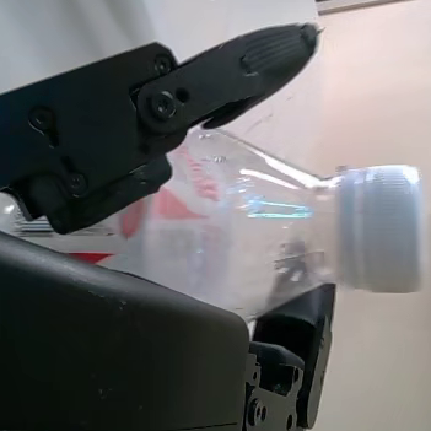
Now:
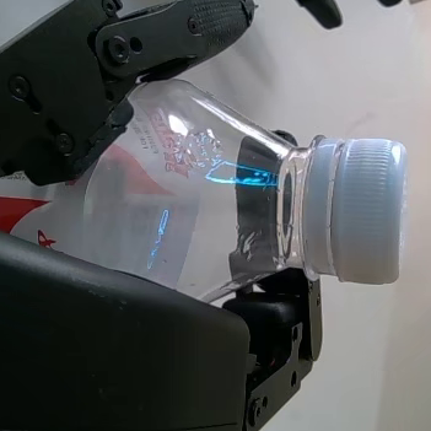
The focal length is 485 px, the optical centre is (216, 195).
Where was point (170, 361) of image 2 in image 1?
on the gripper
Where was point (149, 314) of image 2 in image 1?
on the gripper
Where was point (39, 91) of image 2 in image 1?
on the gripper
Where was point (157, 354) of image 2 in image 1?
on the gripper
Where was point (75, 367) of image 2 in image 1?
on the gripper
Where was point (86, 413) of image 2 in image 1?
on the gripper
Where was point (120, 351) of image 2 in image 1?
on the gripper
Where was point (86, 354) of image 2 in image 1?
on the gripper
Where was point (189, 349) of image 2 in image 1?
on the gripper
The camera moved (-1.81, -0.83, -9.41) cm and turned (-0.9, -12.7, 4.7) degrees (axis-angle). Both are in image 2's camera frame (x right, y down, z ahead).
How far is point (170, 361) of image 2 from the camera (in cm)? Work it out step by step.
Same point in image 1: it moves with the camera, so can't triangulate
Depth by eye: about 7.2 cm
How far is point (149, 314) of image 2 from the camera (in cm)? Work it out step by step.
Same point in image 1: it moves with the camera, so can't triangulate
Depth by eye: about 6.9 cm
